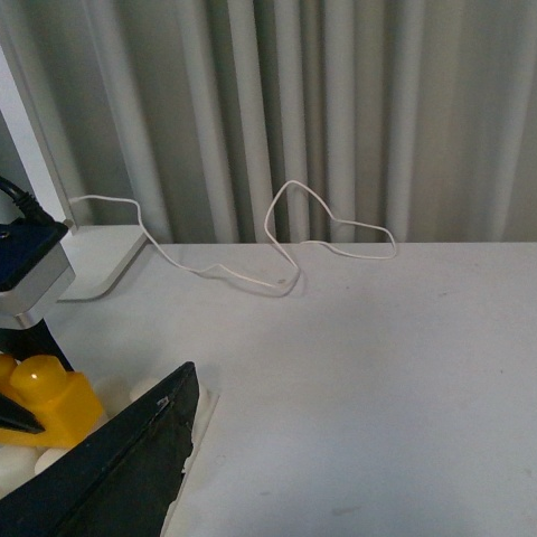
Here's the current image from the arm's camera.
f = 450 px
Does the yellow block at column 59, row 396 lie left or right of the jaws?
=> Left
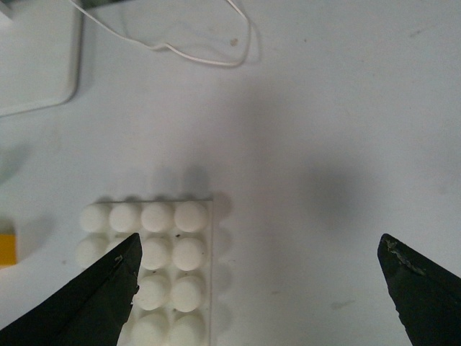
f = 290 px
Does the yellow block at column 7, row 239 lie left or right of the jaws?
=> Left
